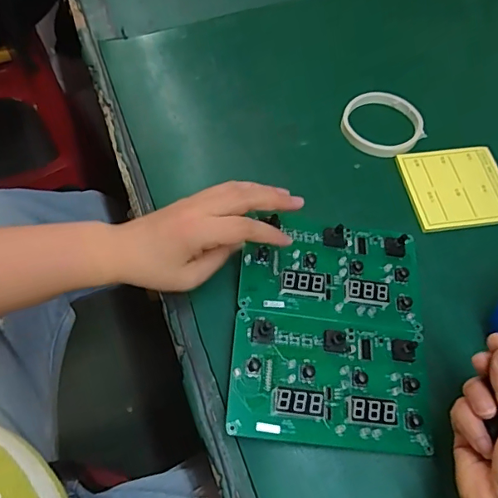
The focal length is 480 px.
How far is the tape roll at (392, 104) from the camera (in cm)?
54.3
